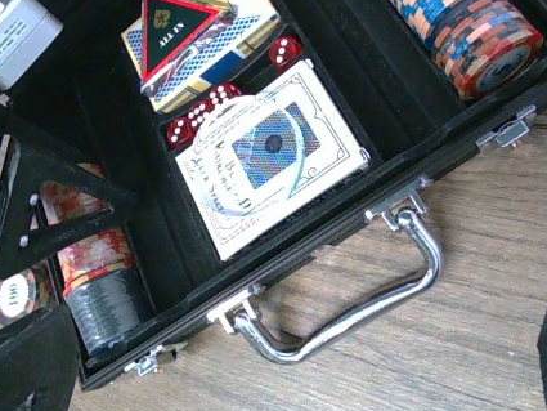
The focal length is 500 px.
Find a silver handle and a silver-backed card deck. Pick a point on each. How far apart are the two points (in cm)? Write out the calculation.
Silver handle: pixel (285, 353), depth ≈ 24.5 cm
Silver-backed card deck: pixel (333, 153), depth ≈ 23.8 cm
Offset across the image ≈ 10.0 cm
Depth offset = 24.5 − 23.8 = 0.7 cm
Straight-line distance = √(offset across the image² + depth offset²) = √(10.0² + 0.7²) = 10.0 cm
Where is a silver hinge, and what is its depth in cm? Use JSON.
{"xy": [509, 137], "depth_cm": 20.6}
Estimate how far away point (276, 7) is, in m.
0.277
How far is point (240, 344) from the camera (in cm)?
26.8
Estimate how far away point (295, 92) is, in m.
0.254
